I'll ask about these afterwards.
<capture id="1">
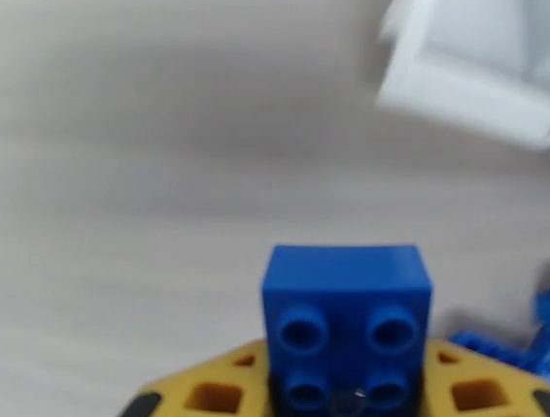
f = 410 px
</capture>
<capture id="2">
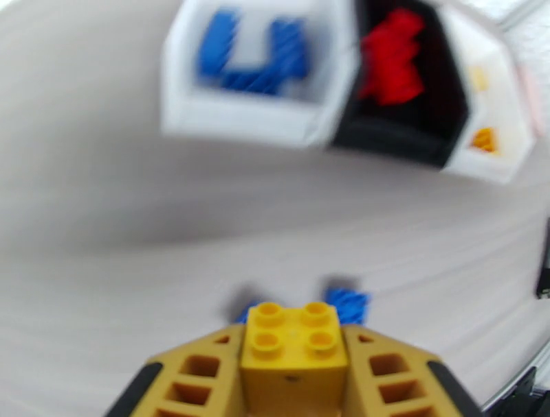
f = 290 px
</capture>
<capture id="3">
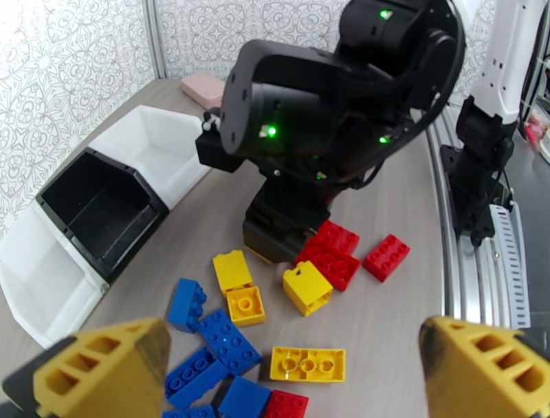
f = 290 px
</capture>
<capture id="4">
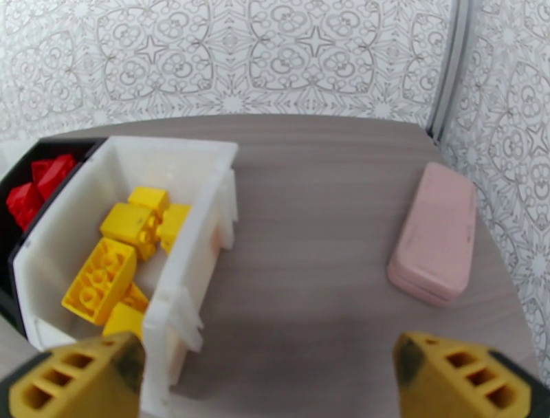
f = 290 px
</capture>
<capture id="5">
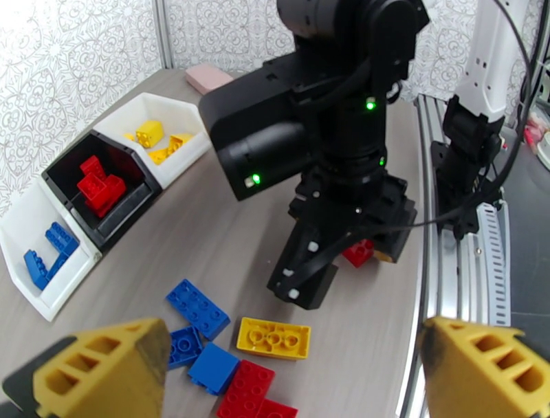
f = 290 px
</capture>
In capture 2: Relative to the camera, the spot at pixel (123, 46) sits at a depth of 21cm.
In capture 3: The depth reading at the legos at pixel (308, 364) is 22cm.
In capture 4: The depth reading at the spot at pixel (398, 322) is 19cm.
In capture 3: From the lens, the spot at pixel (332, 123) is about 16cm away.
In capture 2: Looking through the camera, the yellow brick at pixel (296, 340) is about 8cm away.
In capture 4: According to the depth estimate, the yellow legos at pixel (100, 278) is 17cm from the camera.
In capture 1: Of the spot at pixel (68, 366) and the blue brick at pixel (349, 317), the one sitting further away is the spot at pixel (68, 366).
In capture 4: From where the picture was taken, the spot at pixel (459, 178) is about 27cm away.
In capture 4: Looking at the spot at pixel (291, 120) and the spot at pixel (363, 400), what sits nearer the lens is the spot at pixel (363, 400).
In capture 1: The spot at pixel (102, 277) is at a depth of 20cm.
